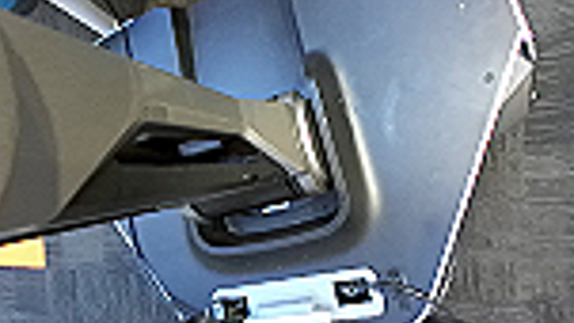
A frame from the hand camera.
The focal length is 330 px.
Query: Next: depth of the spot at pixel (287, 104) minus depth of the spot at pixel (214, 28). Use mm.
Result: -189 mm
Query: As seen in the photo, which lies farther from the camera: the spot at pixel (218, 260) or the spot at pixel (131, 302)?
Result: The spot at pixel (131, 302)
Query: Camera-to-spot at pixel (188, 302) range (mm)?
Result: 469 mm
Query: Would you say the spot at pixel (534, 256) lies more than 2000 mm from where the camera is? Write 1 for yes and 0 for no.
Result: 0
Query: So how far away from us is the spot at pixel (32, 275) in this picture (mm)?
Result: 991 mm
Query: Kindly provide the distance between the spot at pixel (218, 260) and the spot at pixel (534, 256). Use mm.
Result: 558 mm
